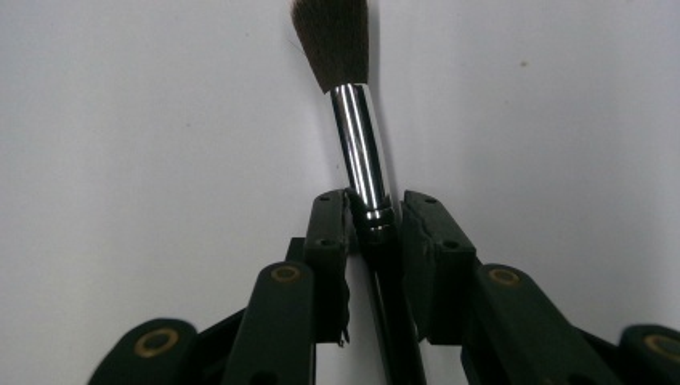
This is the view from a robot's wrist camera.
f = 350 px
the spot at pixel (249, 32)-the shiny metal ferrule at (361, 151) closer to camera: shiny metal ferrule at (361, 151)
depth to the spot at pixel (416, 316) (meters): 0.08
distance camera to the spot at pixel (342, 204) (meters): 0.09
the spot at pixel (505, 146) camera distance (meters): 0.12
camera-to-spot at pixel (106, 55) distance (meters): 0.11
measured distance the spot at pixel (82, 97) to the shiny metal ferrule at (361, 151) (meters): 0.09
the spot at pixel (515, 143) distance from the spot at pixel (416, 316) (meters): 0.07
